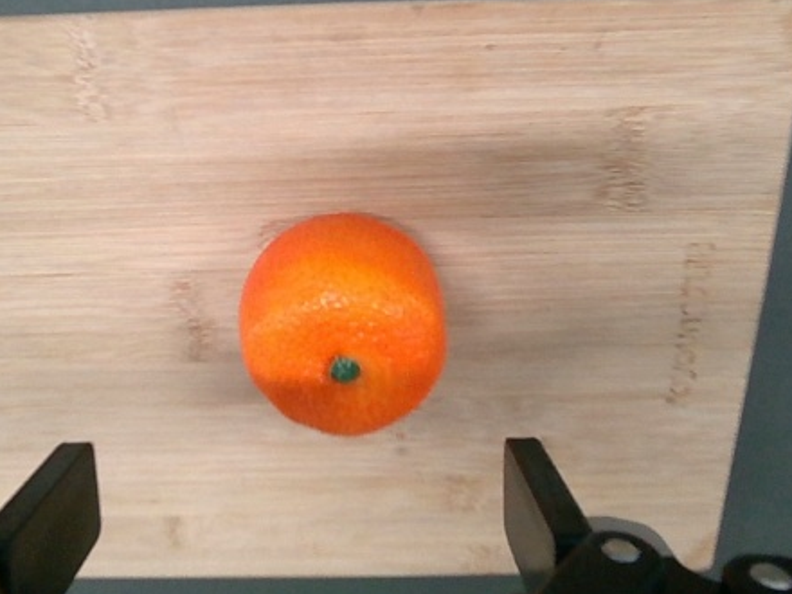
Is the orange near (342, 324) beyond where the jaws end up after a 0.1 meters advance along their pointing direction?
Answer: no
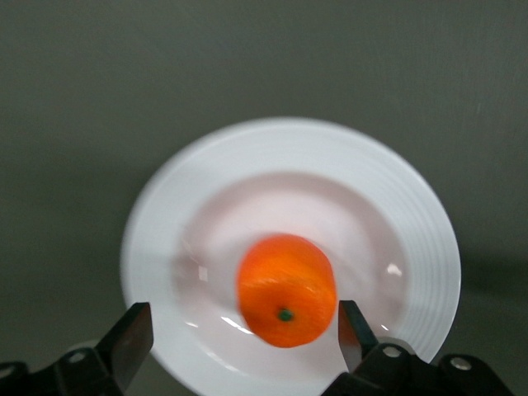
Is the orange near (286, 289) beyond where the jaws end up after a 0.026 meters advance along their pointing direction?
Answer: no
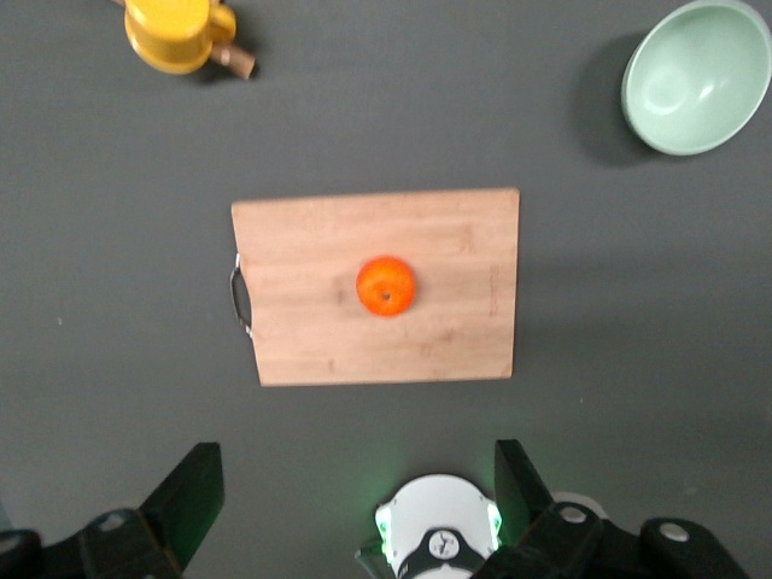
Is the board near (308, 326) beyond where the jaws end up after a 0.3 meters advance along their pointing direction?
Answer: yes
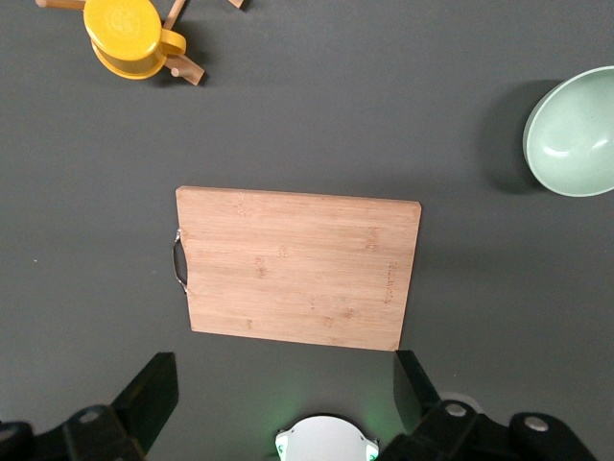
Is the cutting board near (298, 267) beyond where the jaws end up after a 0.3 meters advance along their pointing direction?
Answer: yes
